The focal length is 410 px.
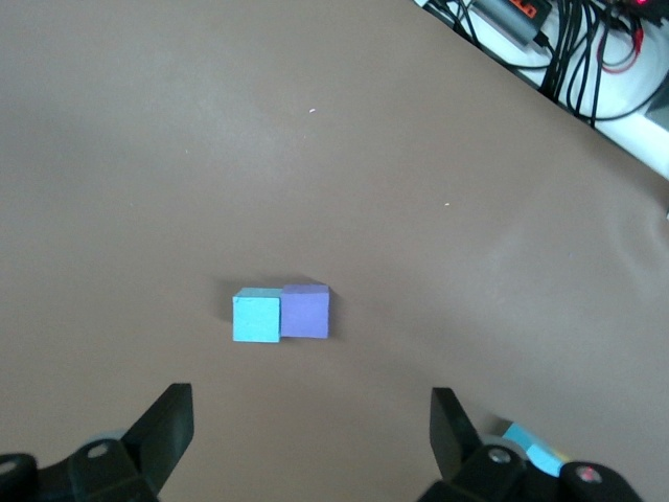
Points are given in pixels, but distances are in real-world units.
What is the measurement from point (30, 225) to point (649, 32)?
895mm

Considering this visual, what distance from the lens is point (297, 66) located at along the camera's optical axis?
543mm

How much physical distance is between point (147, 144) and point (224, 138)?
0.343 ft

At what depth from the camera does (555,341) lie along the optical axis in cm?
59.8

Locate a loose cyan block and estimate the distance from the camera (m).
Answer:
[256, 317], 0.519 m

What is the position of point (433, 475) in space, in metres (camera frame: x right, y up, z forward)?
(0.147, -0.337, 0.617)

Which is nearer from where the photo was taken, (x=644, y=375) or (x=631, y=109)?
(x=631, y=109)

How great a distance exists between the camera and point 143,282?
1.876 ft

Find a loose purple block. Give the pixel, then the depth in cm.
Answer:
(305, 312), 52.2 cm

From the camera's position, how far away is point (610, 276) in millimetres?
588

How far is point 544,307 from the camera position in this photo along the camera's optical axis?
59.2cm

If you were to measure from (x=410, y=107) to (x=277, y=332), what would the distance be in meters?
0.35

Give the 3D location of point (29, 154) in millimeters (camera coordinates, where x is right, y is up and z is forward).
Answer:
(-420, 138, 547)

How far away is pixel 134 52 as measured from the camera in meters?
0.54

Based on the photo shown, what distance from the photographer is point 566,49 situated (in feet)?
1.77

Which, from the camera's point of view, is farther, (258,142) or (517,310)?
(517,310)

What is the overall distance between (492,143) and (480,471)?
1.767 feet

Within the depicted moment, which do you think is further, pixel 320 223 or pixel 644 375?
pixel 644 375

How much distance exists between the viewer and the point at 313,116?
55.1cm
